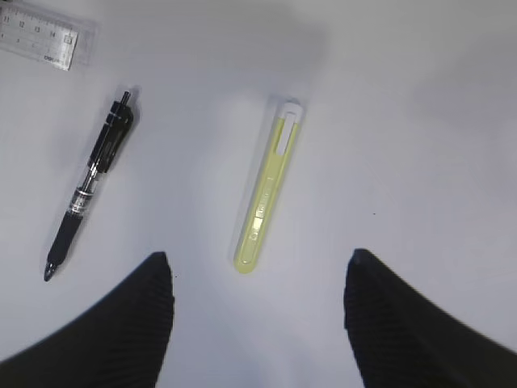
The approach depth from the fingertips to the yellow-green knife at (268, 186) is about 152 mm.
I need to move sideways to line up with the yellow-green knife at (268, 186), and the move is 12 mm to the right.
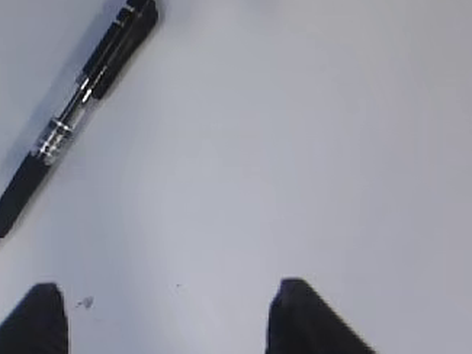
The approach depth from the fingertips to the lone pen is about 188 mm.
I need to move sideways to line up with the lone pen, and the move is 36 mm to the left.
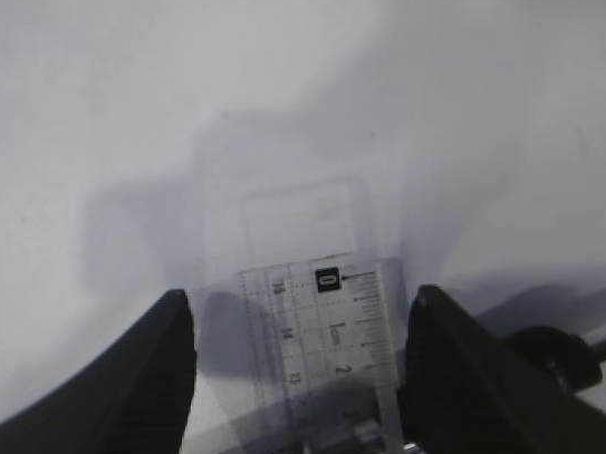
I need to move sideways to line up with the ruler at (323, 332), and the move is 6 mm to the right.
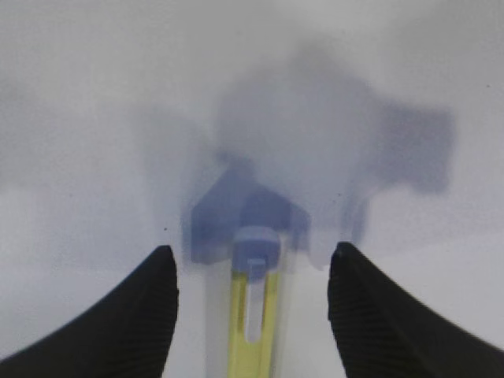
I need to move sideways to line up with the yellow knife at (257, 323), and the move is 2 mm to the right.
